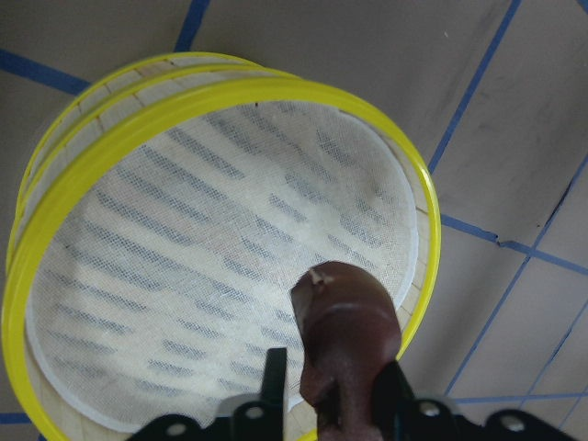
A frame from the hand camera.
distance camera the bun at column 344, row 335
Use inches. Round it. 6 inches
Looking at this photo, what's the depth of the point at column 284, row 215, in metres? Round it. 0.24 metres
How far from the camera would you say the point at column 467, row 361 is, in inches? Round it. 23 inches
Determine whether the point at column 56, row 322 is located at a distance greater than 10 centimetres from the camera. Yes
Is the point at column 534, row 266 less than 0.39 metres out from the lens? No
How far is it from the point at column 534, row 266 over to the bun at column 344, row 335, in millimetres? 511 millimetres
